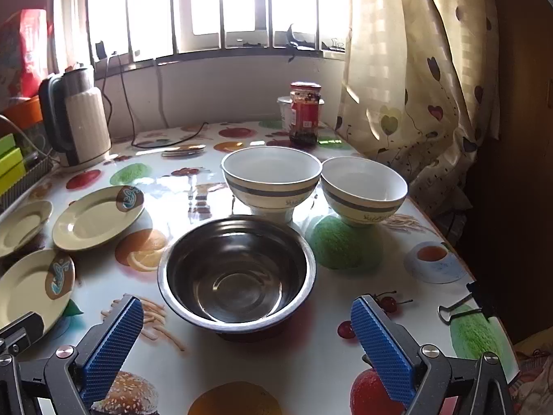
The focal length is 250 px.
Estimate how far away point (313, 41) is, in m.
0.608
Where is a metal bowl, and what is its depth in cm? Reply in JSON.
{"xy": [237, 274], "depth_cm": 23.5}
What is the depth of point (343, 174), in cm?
30.7
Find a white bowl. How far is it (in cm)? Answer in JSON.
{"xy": [353, 183], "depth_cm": 30.5}
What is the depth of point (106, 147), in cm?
52.4
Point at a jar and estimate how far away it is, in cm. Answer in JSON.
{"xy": [306, 95], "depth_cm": 44.6}
